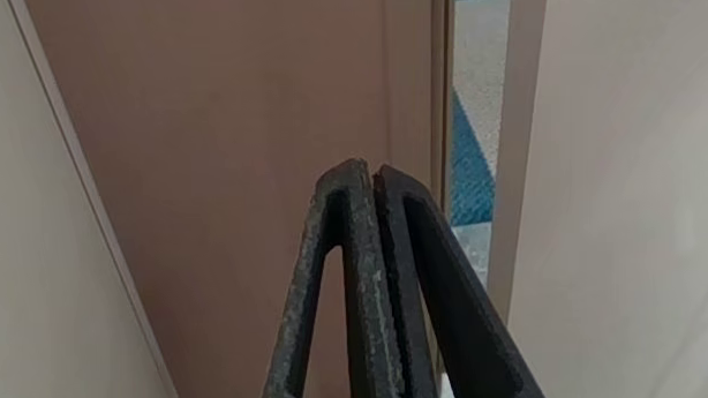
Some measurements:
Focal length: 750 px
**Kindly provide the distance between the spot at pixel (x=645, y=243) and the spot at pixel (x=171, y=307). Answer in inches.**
About 19.3 inches

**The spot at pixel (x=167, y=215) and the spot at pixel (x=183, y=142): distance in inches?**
About 3.5 inches

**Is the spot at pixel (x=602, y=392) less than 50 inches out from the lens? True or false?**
True

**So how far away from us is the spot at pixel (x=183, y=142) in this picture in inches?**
About 27.4 inches

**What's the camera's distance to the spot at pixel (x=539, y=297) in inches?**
About 26.5 inches

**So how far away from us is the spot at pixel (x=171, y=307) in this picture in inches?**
About 32.8 inches

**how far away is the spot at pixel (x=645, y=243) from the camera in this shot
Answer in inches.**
About 26.1 inches

